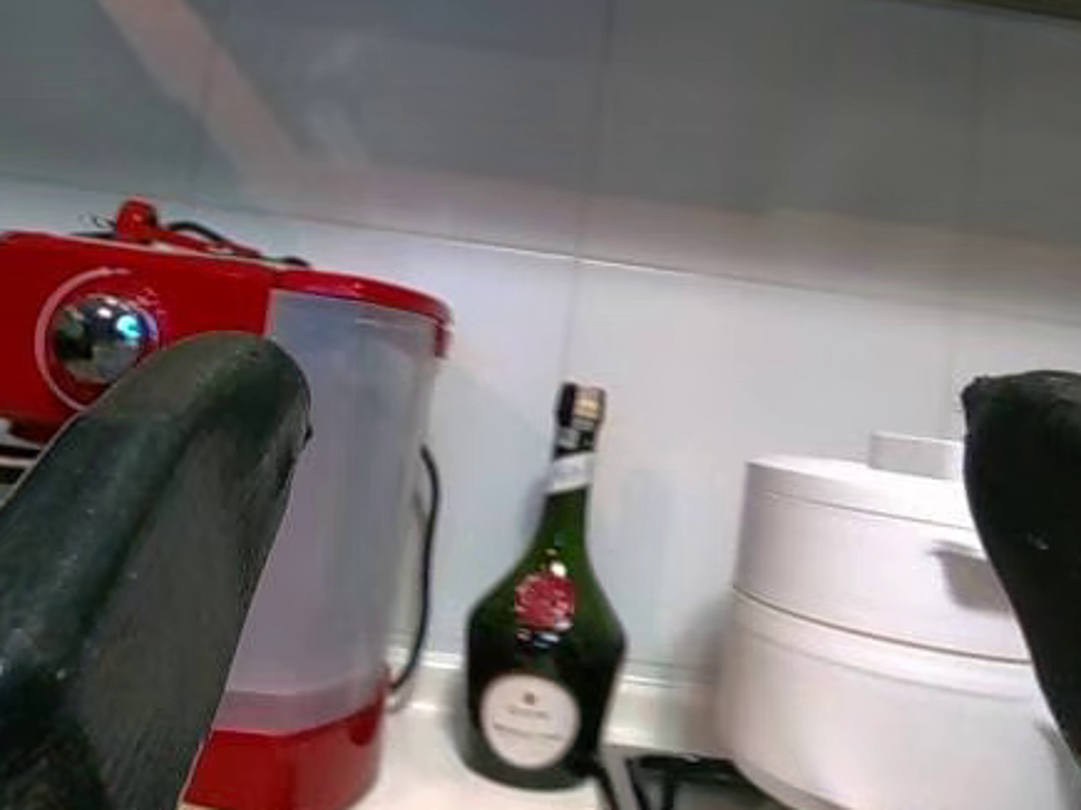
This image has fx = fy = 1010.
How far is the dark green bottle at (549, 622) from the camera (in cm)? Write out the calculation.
Actual size ≈ 22.0 cm
Edges: (509, 783), (603, 407)
Apparent size = √((603 - 509)² + (783 - 407)²) = 388 px
Depth = focal length × actual size / apparent size = 1010 × 22.0 / 388 = 57.3 cm
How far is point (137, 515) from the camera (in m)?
0.06
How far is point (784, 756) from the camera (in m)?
0.48
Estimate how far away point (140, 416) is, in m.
0.07
